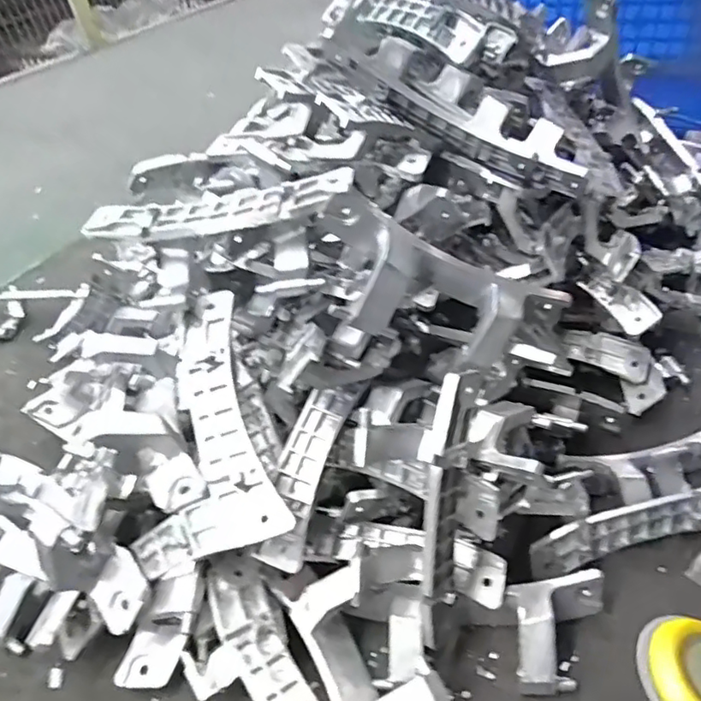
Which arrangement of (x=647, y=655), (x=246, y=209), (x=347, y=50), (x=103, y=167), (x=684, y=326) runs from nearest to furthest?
1. (x=647, y=655)
2. (x=246, y=209)
3. (x=347, y=50)
4. (x=684, y=326)
5. (x=103, y=167)

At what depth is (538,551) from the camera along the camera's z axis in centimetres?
34.2

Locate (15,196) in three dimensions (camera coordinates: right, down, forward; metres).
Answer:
(-0.517, -0.234, 1.005)

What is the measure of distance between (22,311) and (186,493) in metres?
0.403

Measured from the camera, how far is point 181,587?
0.321 m

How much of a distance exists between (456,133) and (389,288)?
0.493 feet

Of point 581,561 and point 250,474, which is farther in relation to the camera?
point 581,561

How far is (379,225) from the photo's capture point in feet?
1.011

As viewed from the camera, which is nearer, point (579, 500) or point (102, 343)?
point (579, 500)

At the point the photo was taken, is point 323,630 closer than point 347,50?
Yes

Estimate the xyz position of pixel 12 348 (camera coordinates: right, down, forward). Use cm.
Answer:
(-32.9, 0.2, 61.6)

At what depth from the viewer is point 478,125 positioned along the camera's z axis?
1.261 ft

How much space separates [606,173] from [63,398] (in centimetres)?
45.1

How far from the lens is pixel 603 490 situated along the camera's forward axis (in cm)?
38.9

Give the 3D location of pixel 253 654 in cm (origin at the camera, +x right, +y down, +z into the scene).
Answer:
(-5.0, 15.9, 29.7)

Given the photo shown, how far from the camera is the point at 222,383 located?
0.337m

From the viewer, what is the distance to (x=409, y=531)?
13.63 inches

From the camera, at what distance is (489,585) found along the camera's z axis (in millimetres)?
320

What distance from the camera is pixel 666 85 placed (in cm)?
98.4

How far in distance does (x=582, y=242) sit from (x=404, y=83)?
0.186m

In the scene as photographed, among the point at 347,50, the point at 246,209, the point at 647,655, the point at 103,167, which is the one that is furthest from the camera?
the point at 103,167

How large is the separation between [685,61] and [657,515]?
3.119 ft

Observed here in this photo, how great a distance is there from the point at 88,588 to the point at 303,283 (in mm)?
206
